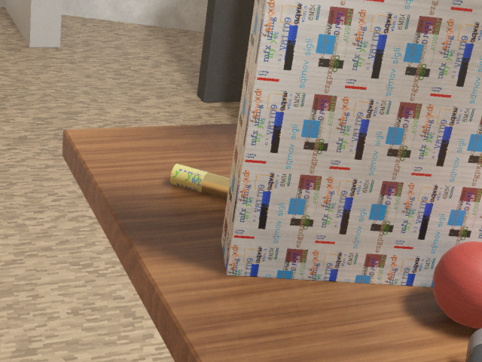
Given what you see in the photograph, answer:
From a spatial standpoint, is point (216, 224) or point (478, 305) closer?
point (478, 305)

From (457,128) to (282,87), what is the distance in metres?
0.128

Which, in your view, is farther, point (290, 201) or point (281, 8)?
point (290, 201)

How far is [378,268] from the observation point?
64.6 centimetres

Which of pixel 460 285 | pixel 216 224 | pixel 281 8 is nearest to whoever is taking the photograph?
pixel 281 8

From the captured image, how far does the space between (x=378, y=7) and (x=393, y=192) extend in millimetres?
136

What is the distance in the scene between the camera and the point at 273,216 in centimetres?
61.8

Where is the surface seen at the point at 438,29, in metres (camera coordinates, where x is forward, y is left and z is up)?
(0.569, -0.129, 0.099)

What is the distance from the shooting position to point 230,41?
10.833ft

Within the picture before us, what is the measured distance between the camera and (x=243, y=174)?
601 mm

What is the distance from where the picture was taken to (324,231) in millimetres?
628

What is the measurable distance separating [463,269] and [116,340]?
1449 mm

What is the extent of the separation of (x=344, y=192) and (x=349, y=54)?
0.102m

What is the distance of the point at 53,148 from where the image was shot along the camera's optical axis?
281.3 centimetres

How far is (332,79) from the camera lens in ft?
1.893

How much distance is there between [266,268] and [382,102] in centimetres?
14.8

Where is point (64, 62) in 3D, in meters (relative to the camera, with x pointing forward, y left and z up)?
(3.583, 0.728, 0.486)

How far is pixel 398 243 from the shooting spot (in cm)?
63.9

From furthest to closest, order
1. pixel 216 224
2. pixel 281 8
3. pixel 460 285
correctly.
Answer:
1. pixel 216 224
2. pixel 460 285
3. pixel 281 8

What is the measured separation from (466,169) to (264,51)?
0.564ft

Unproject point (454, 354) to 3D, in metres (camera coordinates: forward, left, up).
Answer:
(0.584, -0.143, -0.117)

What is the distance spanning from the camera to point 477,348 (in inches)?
21.46
